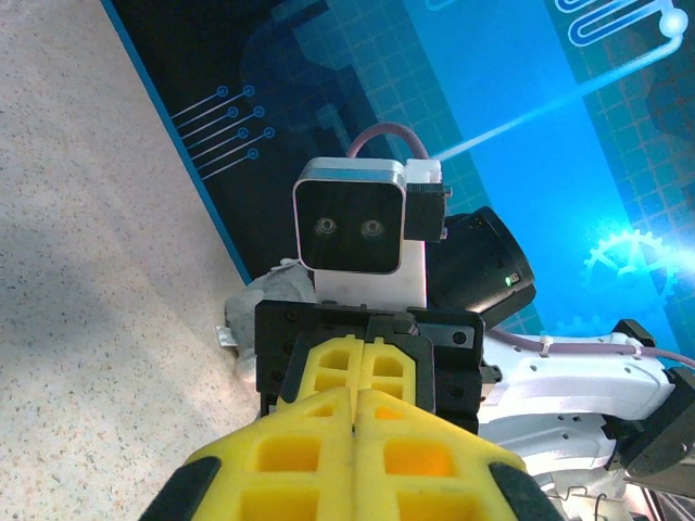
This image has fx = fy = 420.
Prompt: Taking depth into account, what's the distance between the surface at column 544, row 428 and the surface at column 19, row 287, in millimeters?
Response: ~434 millimeters

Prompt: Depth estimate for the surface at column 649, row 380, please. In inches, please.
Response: ~13.5 inches

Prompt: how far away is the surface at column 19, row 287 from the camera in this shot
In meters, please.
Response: ~0.270 meters

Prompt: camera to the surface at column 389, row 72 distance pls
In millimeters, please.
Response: ~663 millimeters

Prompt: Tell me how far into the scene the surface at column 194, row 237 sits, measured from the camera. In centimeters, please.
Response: ~56.0 centimeters

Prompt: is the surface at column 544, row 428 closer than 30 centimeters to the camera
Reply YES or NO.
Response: NO

